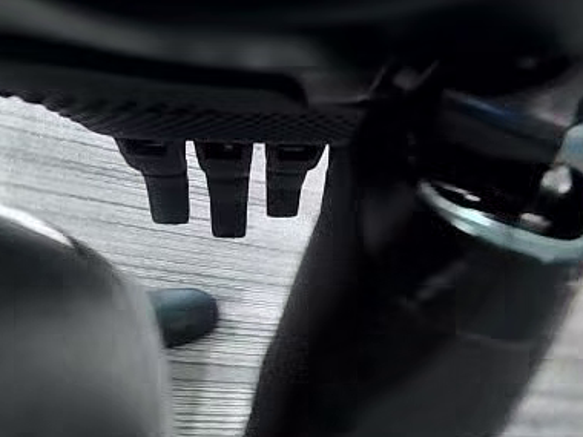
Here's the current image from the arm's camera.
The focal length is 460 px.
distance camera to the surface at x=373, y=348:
8.0 centimeters
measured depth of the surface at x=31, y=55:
6.0 centimeters
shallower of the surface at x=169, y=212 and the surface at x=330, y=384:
the surface at x=330, y=384
